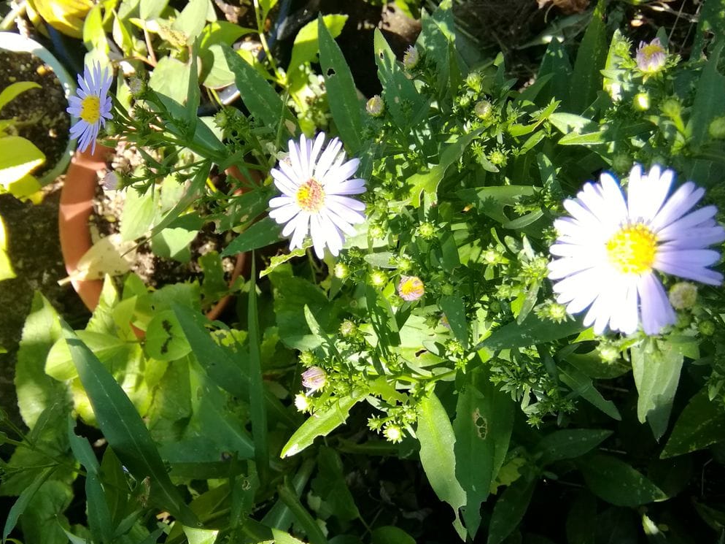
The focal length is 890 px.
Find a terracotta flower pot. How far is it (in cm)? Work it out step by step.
Location: (80, 231)
Edges: (61, 197), (225, 306)
Span in the image = √((225 - 61)² + (306 - 197)²) = 197 px
Real span ≈ 13.0 cm
Distance = focal length · real span / span in the image = 890 · 13.0 / 197 = 58.7 cm
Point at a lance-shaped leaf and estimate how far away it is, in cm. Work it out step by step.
Location: (126, 428)
Edges: (61, 323), (187, 525)
Span in the image = √((187 - 61)² + (525 - 323)²) = 238 px
Real span ≈ 11.7 cm
Distance = focal length · real span / span in the image = 890 · 11.7 / 238 = 43.8 cm
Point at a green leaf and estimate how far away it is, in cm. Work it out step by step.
Location: (256, 382)
Edges: (253, 258), (262, 479)
Span in the image = √((262 - 253)² + (479 - 258)²) = 221 px
Real span ≈ 11.2 cm
Distance = focal length · real span / span in the image = 890 · 11.2 / 221 = 45.1 cm
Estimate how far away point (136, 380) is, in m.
0.56
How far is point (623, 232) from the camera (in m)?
0.36
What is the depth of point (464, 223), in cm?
42.7
